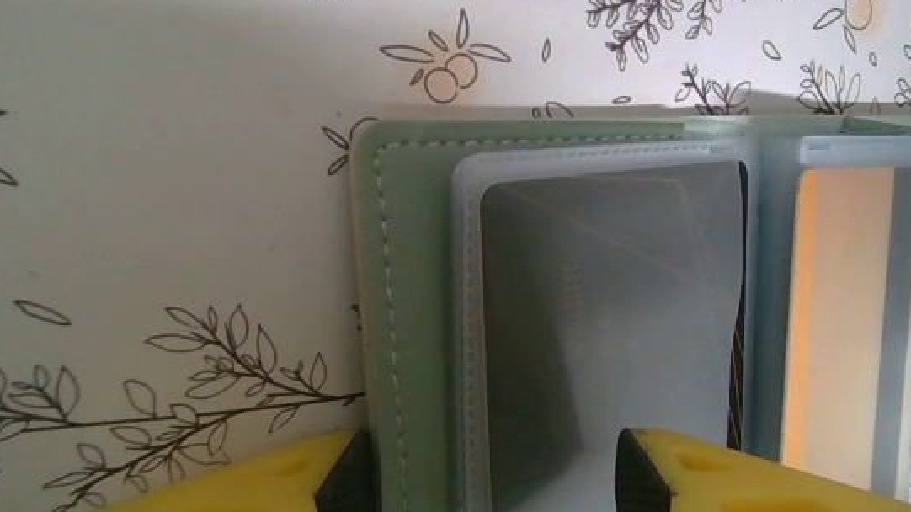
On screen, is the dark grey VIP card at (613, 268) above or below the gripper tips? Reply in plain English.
The dark grey VIP card at (613, 268) appears above the gripper tips in the image.
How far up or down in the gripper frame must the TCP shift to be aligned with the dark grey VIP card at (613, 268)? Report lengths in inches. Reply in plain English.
Offset is 0.8 inches up.
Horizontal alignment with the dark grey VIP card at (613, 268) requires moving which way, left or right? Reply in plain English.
For the dark grey VIP card at (613, 268), it's right.
